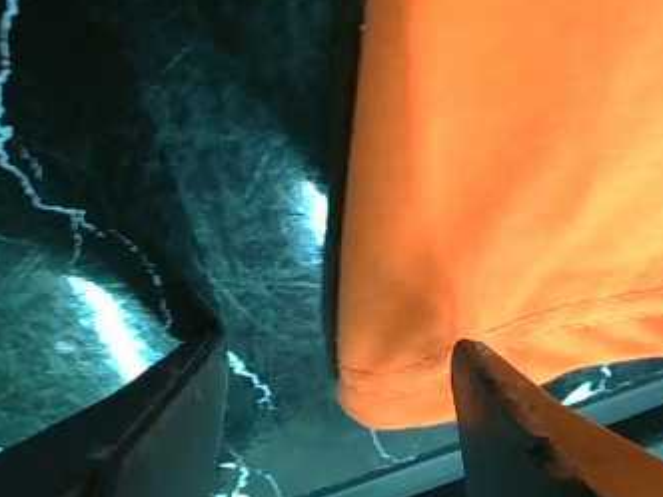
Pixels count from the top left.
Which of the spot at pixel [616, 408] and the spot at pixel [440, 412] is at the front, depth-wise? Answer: The spot at pixel [440, 412]
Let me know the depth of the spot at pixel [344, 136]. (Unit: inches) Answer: 4.9 inches
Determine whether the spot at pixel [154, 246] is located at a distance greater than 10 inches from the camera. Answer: No
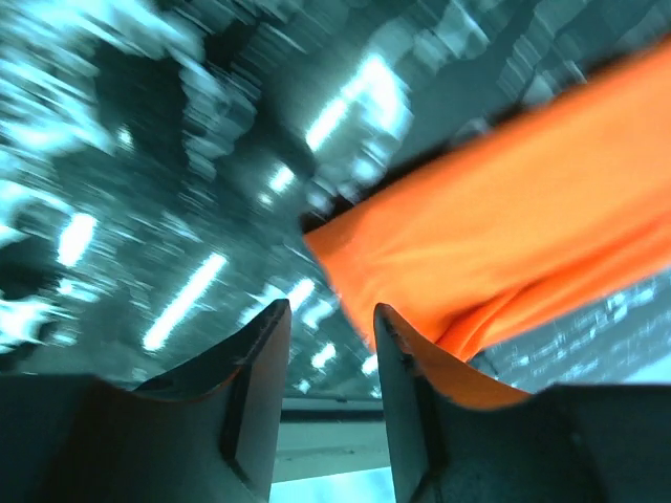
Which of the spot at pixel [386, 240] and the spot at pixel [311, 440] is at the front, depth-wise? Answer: The spot at pixel [386, 240]
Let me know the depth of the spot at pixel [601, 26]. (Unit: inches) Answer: 5.6 inches
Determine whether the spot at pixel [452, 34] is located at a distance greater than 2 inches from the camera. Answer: Yes
